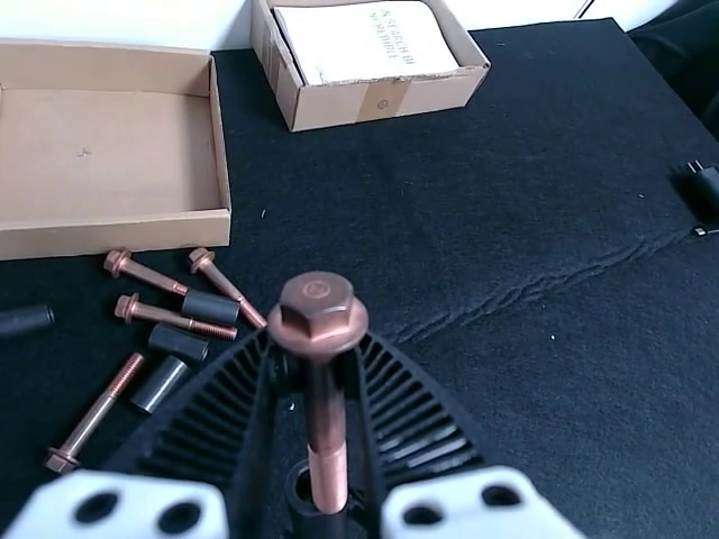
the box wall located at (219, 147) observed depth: 35.2 centimeters
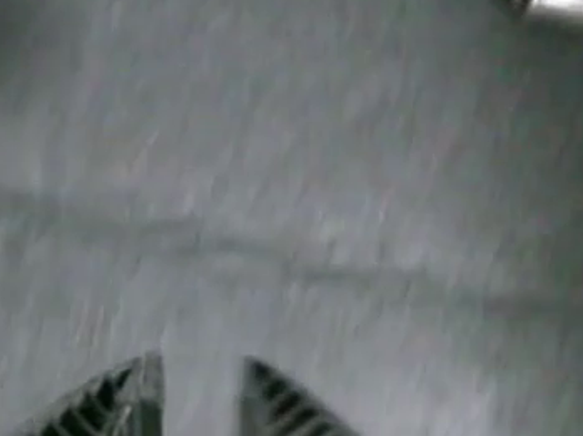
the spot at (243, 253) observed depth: 20.8 centimeters
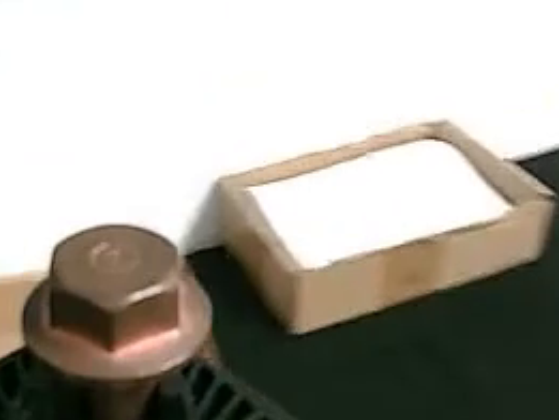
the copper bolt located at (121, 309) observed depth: 10.8 centimeters
